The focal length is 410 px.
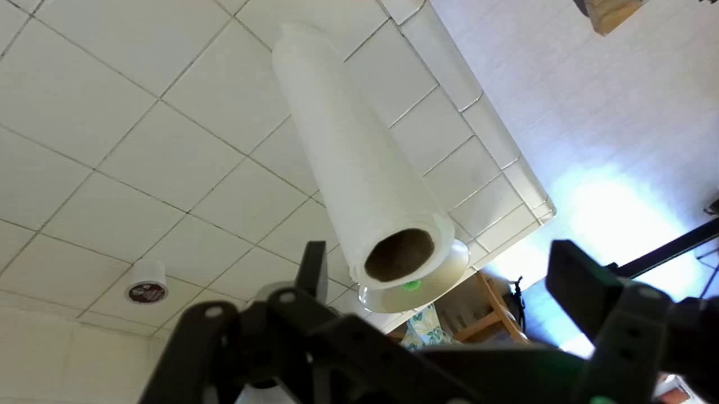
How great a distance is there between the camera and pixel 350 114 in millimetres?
287

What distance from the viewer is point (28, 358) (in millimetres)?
514

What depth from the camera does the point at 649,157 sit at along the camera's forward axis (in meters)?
2.423

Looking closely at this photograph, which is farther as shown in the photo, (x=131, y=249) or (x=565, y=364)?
(x=131, y=249)

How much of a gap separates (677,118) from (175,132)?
2.658 meters

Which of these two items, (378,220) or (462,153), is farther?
(462,153)

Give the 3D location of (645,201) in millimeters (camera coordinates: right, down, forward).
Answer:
(1909, -28, 2787)

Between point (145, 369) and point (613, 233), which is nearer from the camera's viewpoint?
point (145, 369)

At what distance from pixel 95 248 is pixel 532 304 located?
10.675ft

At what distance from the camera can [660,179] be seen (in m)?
2.652

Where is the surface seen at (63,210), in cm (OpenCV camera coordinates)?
(-33.1, 0.6, 45.5)

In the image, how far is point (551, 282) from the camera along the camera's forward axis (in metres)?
0.157

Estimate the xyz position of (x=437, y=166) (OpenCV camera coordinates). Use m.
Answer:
(0.110, -0.056, 0.600)

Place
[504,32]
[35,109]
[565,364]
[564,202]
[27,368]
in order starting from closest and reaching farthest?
[565,364], [35,109], [27,368], [504,32], [564,202]

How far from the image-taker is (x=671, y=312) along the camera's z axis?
0.110 meters

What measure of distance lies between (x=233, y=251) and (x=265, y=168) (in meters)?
0.152

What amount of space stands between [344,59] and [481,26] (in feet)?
4.096

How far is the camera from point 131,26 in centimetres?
36.0

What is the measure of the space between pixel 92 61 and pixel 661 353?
44.3 centimetres

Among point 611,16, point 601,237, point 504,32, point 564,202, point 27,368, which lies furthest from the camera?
point 601,237

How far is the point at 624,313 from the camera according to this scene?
3.91 inches

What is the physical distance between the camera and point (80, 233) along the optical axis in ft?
1.579

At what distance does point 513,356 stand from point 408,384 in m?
0.032
